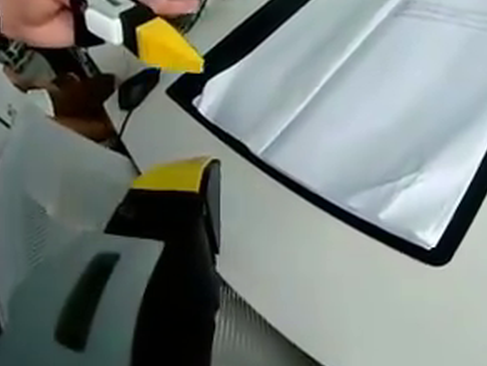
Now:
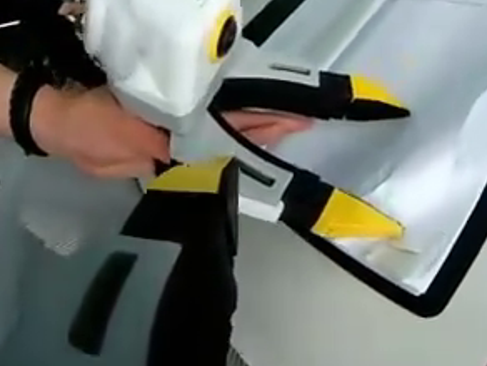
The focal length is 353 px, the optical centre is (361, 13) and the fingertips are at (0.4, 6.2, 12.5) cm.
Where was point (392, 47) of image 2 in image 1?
[396, 56]
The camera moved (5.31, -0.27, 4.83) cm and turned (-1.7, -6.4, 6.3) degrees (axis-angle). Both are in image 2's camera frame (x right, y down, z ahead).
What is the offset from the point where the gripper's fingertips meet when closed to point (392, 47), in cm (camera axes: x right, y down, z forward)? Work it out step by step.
In image 1: (396, 56)
Lens distortion: small
Without the rotation = (396, 56) rotated by (1.7, 6.4, -6.3) degrees = (440, 40)
Parallax in x = 440 - 392 = 48 px
Pixels from centre = 440 - 361 = 79 px
Depth = (focal length · move right - pixels from centre · move ahead) / parallax = (353 · 5.31 - 79 · 4.83) / 48 = (1874.43 - 381.57) / 48 = 1492.86 / 48 = 31.1 cm
Right of the camera = (x - centre x) · depth / focal length = (392 - 361) · 31.1 / 353 = 2.7 cm
Down from the camera = (y - centre y) · depth / focal length = (47 - 13) · 31.1 / 353 = 3.0 cm
Offset = (right, down, depth) - fingertips = (2.7, 3.0, 31.1) - (0.4, 6.2, 12.5) = (2.3, -3.2, 18.6) cm
If I closed now, would that point be between the fingertips? no
